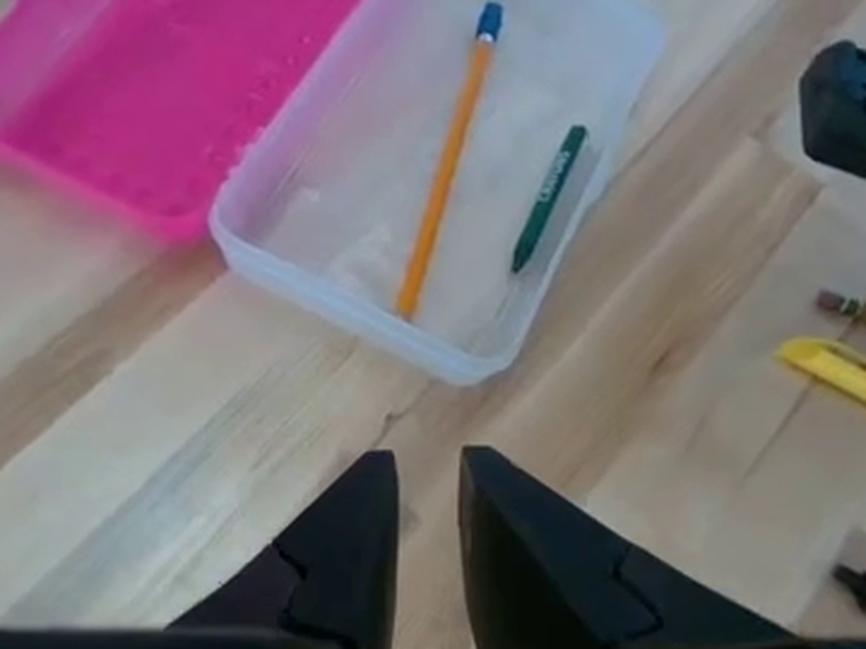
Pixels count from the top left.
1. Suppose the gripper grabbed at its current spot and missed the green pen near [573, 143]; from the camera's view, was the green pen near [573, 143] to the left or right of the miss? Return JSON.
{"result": "right"}
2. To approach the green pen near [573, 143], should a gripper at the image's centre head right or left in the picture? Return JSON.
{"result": "right"}
